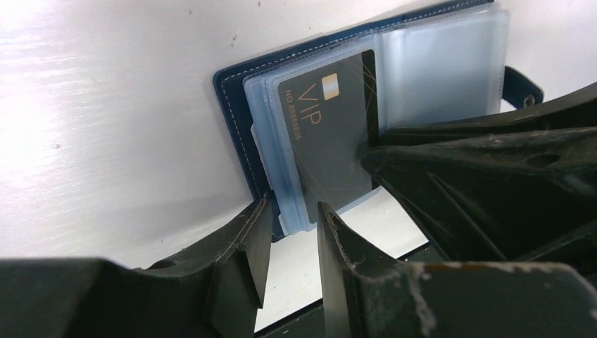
(1) In this photo, is the thin credit card on the left or the right side of the gripper?
(A) right
(B) left
Solution: A
(2) With the thin credit card as the fixed target, is the card holder at <361, 38> moved down or up in the image?
(A) down
(B) up
Solution: A
(3) Which way do you shift the gripper sideways to narrow the gap between it and the card holder at <361, 38>?
(A) left
(B) right
Solution: B
